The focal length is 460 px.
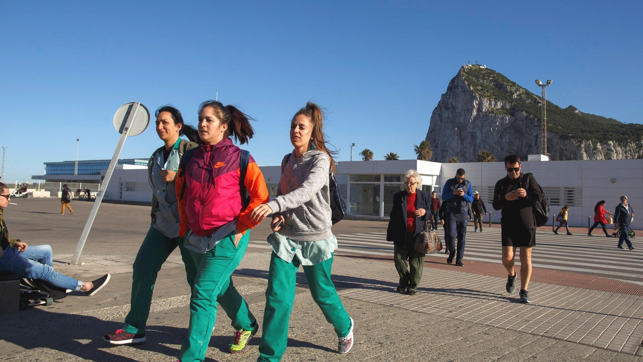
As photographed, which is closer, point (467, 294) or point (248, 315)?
point (248, 315)

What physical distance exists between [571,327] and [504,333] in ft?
2.60

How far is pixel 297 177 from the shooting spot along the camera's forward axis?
3.27 m

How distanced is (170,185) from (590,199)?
28899 mm

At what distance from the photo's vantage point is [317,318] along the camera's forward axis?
14.5ft

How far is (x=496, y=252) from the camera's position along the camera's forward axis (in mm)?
11531

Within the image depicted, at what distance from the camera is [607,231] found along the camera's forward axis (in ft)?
66.4

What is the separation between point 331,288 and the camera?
3.29m

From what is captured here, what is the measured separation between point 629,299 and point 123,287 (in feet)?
21.2

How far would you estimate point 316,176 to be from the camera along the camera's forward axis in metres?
3.10

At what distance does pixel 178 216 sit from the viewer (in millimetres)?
3547

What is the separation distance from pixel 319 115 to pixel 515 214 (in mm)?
3410

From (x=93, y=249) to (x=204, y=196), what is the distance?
26.2ft

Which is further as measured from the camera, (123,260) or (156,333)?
(123,260)

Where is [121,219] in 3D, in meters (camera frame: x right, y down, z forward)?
(-9.61, 1.83, 22.17)

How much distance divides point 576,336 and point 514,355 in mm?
947

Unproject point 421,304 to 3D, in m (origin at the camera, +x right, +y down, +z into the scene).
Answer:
(1.14, 1.40, 5.23)

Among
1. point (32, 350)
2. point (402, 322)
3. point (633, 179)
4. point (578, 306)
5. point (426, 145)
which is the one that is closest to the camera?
point (32, 350)

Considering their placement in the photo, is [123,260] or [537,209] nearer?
[537,209]

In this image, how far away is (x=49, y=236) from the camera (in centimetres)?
1248

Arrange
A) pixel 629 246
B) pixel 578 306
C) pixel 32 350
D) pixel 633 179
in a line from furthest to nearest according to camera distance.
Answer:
pixel 633 179 → pixel 629 246 → pixel 578 306 → pixel 32 350

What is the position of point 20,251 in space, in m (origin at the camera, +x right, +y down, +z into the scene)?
(-3.13, 0.73, 4.79)

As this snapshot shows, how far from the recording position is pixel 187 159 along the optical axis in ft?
10.7
